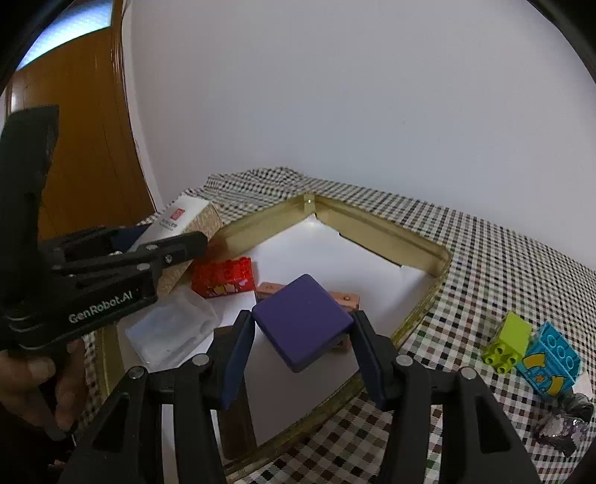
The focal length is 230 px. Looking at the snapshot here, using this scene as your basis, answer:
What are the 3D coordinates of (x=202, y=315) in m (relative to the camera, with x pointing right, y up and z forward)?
(-0.083, -0.052, 0.181)

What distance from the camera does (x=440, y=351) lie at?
0.452 ft

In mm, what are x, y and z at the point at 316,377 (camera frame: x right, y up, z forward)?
(12, -82, 137)

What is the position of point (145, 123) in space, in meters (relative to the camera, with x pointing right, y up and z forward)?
(-0.702, 0.602, 0.742)

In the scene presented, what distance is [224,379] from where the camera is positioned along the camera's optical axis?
0.230ft

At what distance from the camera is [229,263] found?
229 mm

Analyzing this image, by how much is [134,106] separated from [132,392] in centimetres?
122.8

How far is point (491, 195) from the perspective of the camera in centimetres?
25.1

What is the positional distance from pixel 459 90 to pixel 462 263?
24.0 centimetres

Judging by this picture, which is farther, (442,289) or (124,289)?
(442,289)

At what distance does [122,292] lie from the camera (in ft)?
0.400

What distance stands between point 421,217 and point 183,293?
0.321 meters

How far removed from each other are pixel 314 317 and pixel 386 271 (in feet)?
0.444

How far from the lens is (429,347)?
14.2 centimetres

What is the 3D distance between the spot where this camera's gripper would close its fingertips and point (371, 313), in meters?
0.077

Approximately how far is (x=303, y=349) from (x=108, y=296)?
135 millimetres

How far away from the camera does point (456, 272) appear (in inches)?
7.91

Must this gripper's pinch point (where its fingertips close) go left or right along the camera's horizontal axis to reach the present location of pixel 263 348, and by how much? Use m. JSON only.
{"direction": "left", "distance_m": 0.028}

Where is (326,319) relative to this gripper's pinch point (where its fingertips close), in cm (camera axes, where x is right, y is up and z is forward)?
(1.2, 0.6, -2.3)

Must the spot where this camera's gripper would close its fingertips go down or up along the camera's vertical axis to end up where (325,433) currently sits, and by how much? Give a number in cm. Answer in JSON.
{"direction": "down", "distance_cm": 7.0}

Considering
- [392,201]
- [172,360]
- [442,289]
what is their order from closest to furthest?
[172,360]
[442,289]
[392,201]

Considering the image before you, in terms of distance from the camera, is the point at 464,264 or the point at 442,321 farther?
the point at 464,264

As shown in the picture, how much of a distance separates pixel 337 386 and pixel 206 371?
0.094m

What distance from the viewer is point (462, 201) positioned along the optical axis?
29.4 centimetres

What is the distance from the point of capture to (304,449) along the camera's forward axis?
0.318 feet

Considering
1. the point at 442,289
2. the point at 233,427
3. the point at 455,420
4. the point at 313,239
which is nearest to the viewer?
the point at 455,420
